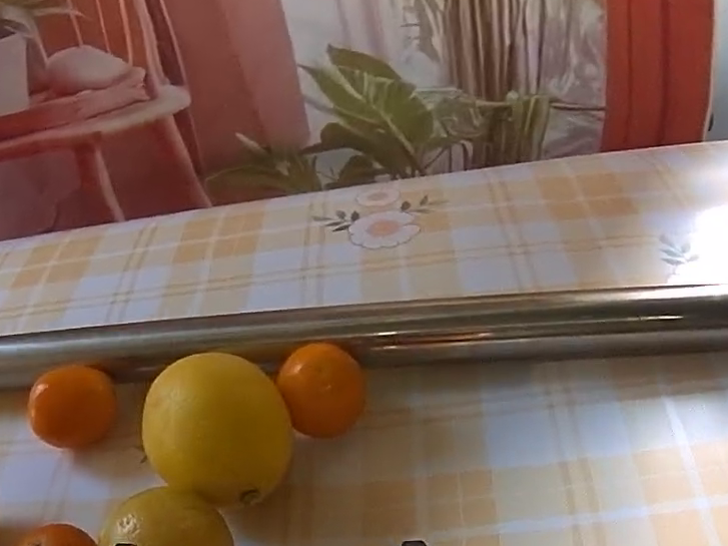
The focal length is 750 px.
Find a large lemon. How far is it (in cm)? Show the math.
Position in the image: (217, 431)
Endpoints: (146, 398), (290, 456)
Size in pixels = √((290 - 146)² + (456 - 398)²) = 155 px
Actual size ≈ 5.6 cm
Distance = focal length × actual size / size in pixels = 750 × 5.6 / 155 = 27.1 cm
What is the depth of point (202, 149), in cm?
72.8
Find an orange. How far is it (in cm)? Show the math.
Position in the image: (317, 381)
Endpoints: (307, 344), (341, 433)
Size in pixels = √((341 - 307)² + (433 - 344)²) = 95 px
Actual size ≈ 3.7 cm
Distance = focal length × actual size / size in pixels = 750 × 3.7 / 95 = 29.2 cm
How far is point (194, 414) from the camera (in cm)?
25.8
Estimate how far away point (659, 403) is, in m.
0.272
